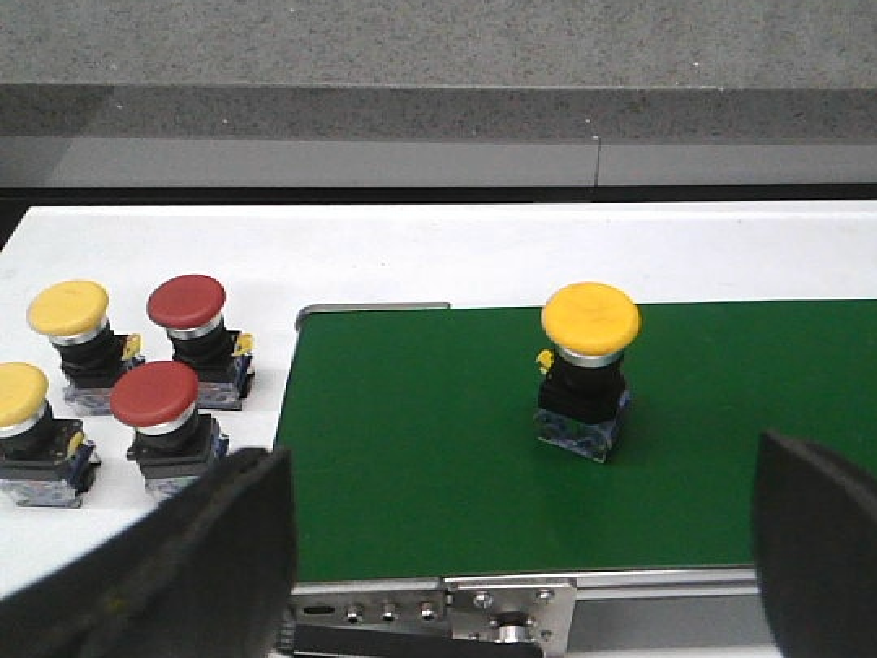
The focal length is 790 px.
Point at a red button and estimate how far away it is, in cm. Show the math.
Location: (189, 301)
Endpoints: (148, 302), (224, 302)
Span in the image = 224 - 148 = 76 px
True span ≈ 3.7 cm
Distance = focal length × true span / span in the image = 790 × 3.7 / 76 = 38.5 cm
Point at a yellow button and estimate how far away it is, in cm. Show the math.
Location: (590, 317)
Endpoints: (543, 318), (639, 318)
Span in the image = 639 - 543 = 96 px
True span ≈ 3.8 cm
Distance = focal length × true span / span in the image = 790 × 3.8 / 96 = 31.3 cm
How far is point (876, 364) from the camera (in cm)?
38.8
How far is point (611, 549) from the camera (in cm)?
31.7
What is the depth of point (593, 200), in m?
0.60
